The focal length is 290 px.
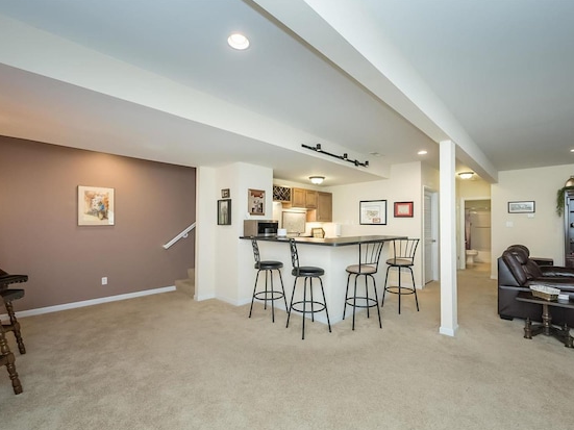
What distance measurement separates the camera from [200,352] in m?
2.81

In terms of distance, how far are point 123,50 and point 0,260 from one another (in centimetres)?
351

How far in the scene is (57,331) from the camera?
338 centimetres

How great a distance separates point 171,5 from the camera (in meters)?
1.65

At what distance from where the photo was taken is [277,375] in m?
2.36

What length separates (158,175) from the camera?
529 cm

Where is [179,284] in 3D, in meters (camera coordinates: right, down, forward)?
(-1.94, 1.27, 5.29)

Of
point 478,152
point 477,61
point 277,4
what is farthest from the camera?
point 478,152

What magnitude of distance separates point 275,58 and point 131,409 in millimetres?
2666

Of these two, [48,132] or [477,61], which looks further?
[48,132]

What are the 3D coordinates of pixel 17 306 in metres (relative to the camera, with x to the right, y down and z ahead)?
(-3.55, 1.21, 3.89)

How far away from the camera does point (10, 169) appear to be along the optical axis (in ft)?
12.8

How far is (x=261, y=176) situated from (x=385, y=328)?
289 cm

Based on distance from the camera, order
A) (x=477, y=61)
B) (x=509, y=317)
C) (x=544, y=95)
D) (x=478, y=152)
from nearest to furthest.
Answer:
1. (x=477, y=61)
2. (x=544, y=95)
3. (x=509, y=317)
4. (x=478, y=152)

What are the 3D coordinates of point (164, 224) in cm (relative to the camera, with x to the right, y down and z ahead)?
(-224, 17, 534)

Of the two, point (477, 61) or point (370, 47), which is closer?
point (370, 47)

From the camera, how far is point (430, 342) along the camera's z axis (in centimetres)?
297

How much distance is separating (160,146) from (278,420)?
3103 mm

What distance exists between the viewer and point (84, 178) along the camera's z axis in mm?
4480

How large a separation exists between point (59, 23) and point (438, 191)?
251 inches

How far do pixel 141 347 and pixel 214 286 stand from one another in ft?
6.57

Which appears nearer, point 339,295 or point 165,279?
point 339,295

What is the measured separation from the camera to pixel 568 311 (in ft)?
10.5
